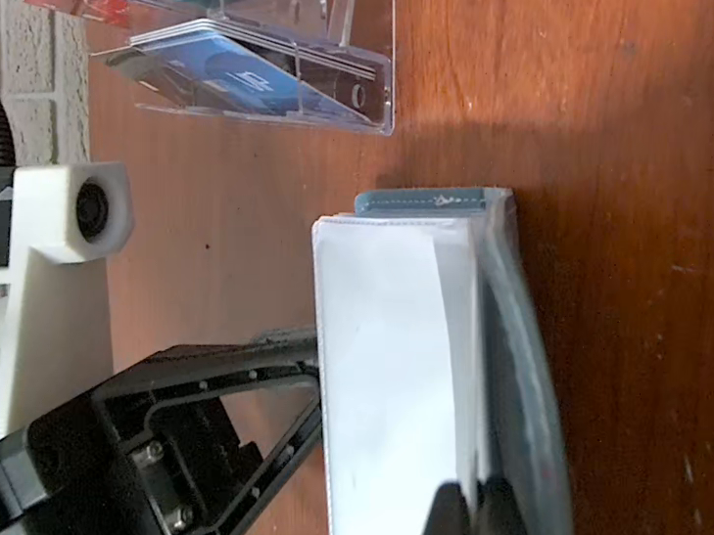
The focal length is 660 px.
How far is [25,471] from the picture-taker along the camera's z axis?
213 mm

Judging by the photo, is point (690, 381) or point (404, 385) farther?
point (404, 385)

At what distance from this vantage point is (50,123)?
2.305 feet

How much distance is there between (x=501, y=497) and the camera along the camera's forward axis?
9.5cm

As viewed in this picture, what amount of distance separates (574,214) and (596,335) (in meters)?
0.025

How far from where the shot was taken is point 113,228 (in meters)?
0.257

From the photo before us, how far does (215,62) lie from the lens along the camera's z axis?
21.4cm

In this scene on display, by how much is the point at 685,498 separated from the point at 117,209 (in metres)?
0.210

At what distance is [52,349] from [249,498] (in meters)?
0.077

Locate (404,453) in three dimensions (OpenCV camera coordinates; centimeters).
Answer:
(1.2, 3.7, 15.6)

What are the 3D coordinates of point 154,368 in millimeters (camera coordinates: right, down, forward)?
(-63, 28, 238)

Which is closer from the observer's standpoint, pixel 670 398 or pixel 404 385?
pixel 670 398

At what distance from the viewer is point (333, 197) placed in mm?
245

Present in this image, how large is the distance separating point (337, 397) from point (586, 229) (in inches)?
2.97

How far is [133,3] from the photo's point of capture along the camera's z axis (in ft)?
0.863

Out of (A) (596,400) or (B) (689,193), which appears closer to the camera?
(B) (689,193)

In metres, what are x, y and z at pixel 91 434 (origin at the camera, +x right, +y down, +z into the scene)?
(-0.077, 0.044, 0.228)

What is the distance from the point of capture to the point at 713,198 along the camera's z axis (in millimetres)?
114

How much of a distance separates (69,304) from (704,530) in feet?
0.660

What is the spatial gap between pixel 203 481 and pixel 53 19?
582mm

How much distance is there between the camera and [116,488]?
0.759ft
